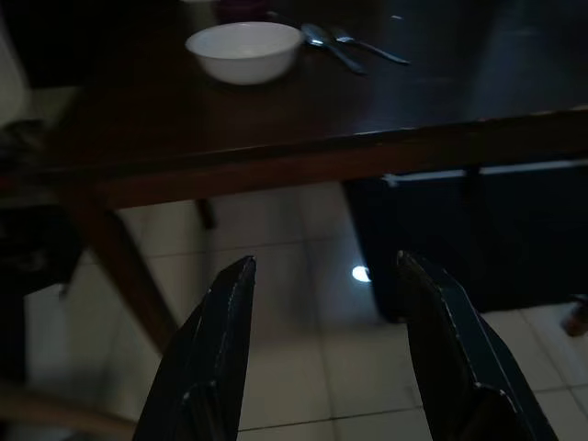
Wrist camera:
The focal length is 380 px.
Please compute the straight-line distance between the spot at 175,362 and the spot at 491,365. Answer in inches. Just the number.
2.3
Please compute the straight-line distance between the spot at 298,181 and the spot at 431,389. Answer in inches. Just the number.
13.7
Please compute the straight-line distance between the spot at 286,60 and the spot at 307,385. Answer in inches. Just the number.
26.9
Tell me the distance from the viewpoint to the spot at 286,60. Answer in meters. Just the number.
0.469
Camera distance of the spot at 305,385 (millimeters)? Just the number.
839
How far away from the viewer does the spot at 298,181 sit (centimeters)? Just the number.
42.0
